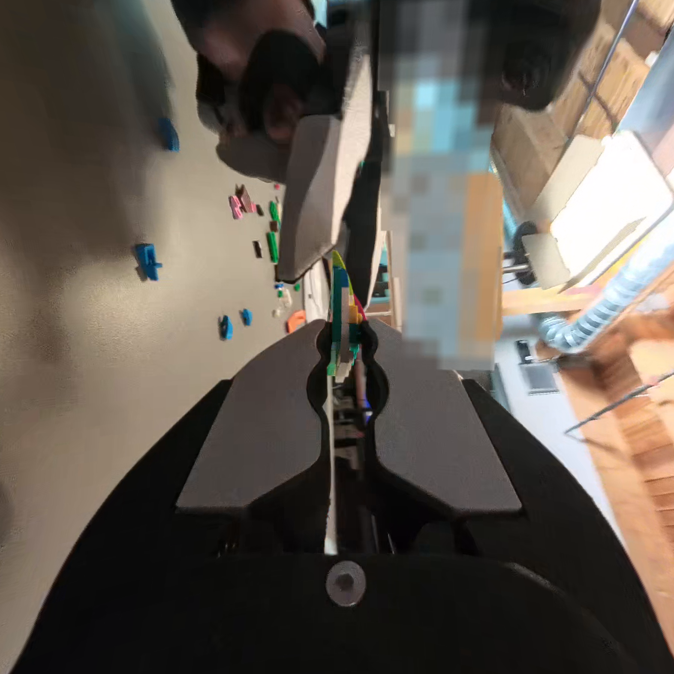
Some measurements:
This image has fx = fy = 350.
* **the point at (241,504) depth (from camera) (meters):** 0.063
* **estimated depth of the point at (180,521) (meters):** 0.061
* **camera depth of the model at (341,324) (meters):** 0.129
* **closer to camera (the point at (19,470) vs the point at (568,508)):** point at (568,508)
